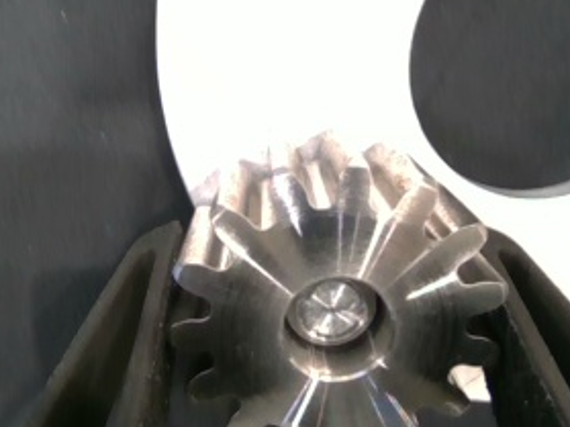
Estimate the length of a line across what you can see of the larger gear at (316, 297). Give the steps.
True size ≈ 4.8 cm
Opposite edges: (184, 248), (487, 360)
Size in pixels = √((487 - 184)² + (360 - 248)²) = 323 px
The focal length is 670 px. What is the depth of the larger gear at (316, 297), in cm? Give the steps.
Distance from the camera = focal length · true size / size in pixels = 670 · 4.8 / 323 = 10.0 cm
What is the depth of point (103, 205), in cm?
13.9
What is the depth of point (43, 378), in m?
0.153
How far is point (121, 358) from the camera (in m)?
0.096
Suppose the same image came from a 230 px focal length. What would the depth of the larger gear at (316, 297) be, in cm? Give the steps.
Distance from the camera = focal length · true size / size in pixels = 230 · 4.8 / 323 = 3.4 cm
